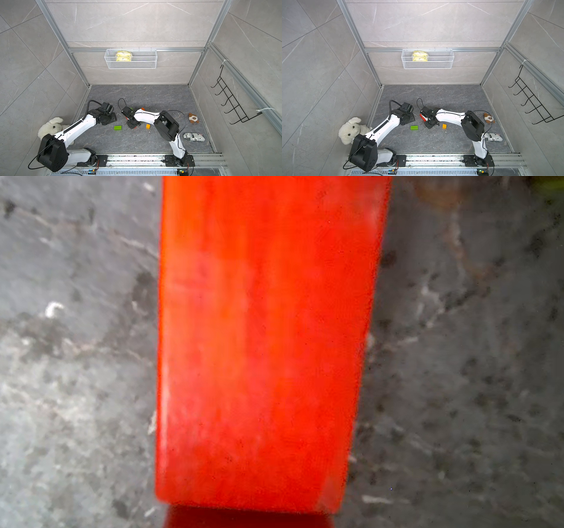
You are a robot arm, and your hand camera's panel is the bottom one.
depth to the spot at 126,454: 3.5 inches
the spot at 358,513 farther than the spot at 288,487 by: 1.4 inches
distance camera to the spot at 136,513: 3.7 inches
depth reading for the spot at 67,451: 3.5 inches
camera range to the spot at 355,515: 3.8 inches
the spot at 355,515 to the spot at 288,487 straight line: 1.7 inches
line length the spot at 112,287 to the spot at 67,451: 1.4 inches
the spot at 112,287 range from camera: 3.2 inches
